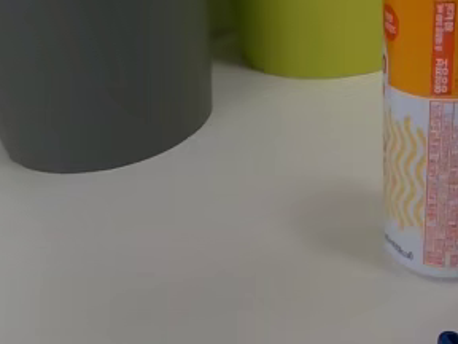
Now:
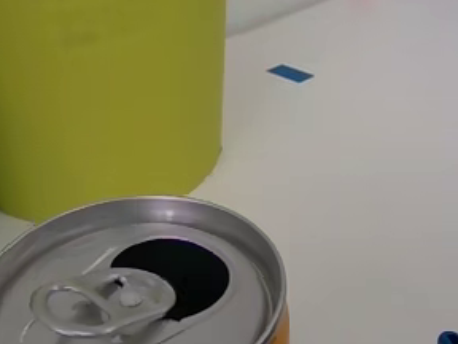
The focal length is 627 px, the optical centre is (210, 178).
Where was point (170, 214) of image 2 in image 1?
out of view
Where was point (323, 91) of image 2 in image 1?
out of view
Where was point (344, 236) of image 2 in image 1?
out of view
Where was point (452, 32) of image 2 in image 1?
out of view
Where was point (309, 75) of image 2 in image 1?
out of view
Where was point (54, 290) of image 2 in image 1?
out of view
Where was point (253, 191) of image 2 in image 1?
out of view
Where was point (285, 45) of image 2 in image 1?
out of view
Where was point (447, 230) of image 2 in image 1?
out of view
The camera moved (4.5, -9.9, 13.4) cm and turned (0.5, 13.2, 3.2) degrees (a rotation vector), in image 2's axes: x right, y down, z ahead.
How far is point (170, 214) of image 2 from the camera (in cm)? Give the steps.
In image 1: out of view, so can't triangulate
Depth by eye ≈ 12.3 cm
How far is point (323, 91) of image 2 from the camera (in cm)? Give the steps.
In image 1: out of view, so can't triangulate
Depth by eye ≈ 47.5 cm
